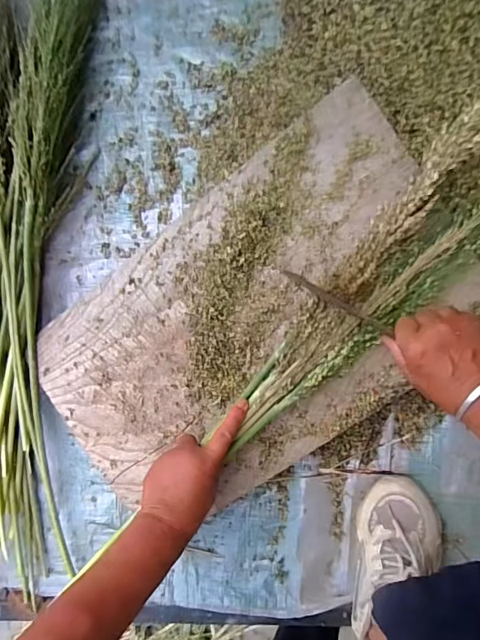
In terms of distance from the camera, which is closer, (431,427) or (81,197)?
(431,427)

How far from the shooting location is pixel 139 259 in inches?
21.33

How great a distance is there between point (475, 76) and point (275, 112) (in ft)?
0.69

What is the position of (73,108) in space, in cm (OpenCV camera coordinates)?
(-20.7, -25.2, 61.2)

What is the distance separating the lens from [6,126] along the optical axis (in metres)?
0.56

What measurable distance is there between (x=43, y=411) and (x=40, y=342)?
88 millimetres

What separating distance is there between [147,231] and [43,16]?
0.24 metres

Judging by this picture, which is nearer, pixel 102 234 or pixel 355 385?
pixel 355 385

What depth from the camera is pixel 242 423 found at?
1.546 ft

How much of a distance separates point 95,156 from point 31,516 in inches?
18.75

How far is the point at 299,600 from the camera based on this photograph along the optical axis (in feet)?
1.69

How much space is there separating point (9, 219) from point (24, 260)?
0.05 meters

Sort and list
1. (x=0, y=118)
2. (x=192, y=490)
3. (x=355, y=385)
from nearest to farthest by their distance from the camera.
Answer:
(x=192, y=490), (x=355, y=385), (x=0, y=118)

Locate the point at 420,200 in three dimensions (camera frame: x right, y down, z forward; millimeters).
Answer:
(176, -110, 469)

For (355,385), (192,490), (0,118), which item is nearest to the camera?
(192,490)

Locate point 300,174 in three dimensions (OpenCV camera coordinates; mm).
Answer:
(65, -150, 521)

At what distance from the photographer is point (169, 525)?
0.40m

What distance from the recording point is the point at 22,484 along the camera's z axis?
1.846 feet

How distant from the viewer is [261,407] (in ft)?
1.57

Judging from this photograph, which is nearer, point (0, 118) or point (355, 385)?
point (355, 385)

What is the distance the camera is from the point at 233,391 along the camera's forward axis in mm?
512

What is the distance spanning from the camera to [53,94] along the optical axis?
1.847ft

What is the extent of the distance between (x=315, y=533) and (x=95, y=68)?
2.092 ft
